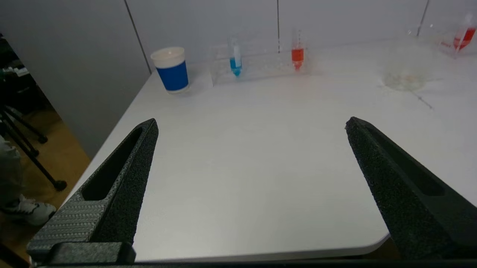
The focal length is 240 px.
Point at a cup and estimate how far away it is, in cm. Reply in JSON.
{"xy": [168, 58], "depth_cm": 53.1}
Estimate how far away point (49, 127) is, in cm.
212.1
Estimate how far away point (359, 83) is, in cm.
51.0
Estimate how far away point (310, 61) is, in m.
0.63
